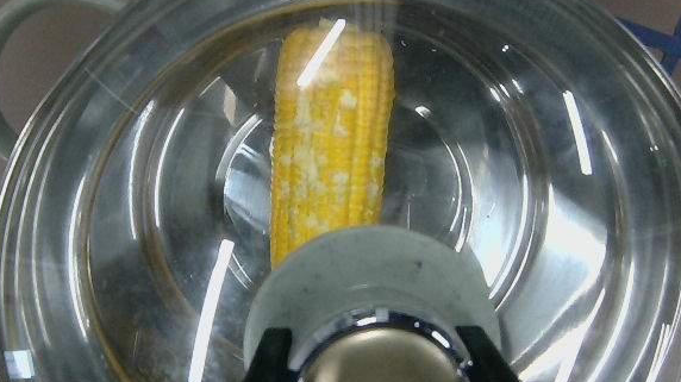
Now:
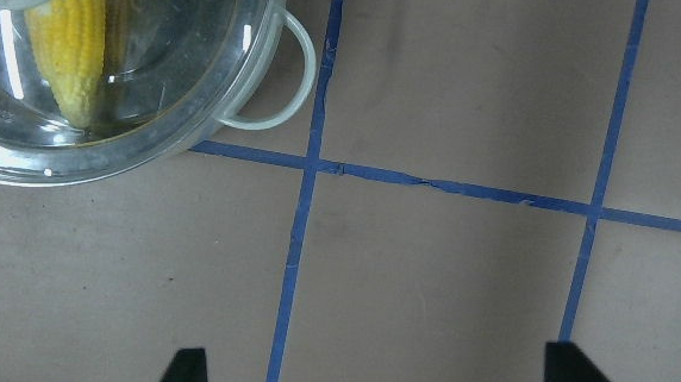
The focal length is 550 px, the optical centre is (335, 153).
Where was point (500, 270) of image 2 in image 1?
out of view
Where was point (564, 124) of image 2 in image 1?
out of view
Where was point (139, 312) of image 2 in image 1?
out of view
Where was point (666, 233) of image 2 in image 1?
out of view
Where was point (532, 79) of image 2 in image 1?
out of view
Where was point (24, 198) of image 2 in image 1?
out of view
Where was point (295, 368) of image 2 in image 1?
out of view
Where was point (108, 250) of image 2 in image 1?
out of view
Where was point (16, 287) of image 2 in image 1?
out of view
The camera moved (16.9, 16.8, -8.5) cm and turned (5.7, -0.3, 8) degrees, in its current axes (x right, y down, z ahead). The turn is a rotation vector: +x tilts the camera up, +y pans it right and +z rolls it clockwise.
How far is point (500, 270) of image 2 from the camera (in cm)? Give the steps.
Same point in image 1: out of view, so can't triangulate
Depth: about 45.4 cm
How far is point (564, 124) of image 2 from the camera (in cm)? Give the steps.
Same point in image 1: out of view, so can't triangulate
Depth: about 44.2 cm
